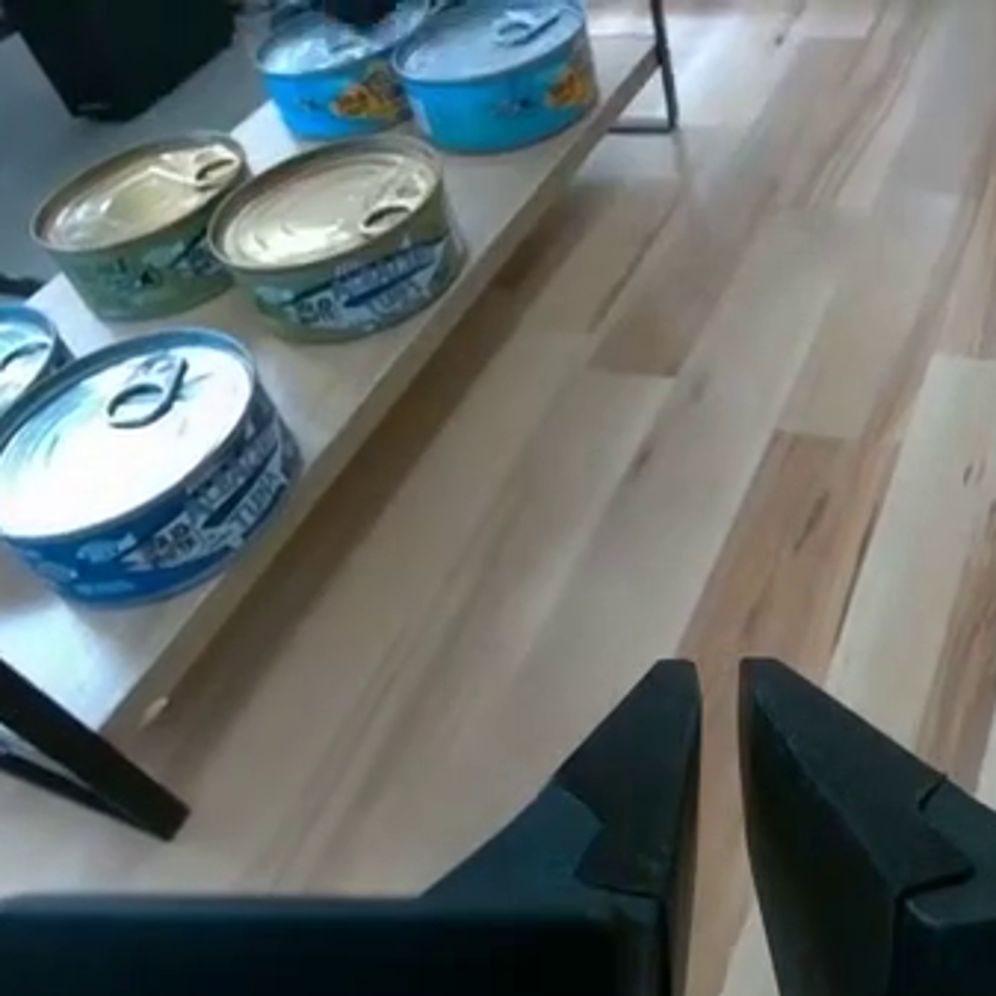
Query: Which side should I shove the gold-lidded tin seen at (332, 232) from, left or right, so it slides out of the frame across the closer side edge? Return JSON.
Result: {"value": "right"}
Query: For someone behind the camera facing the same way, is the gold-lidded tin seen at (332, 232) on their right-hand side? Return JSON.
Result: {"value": "no"}
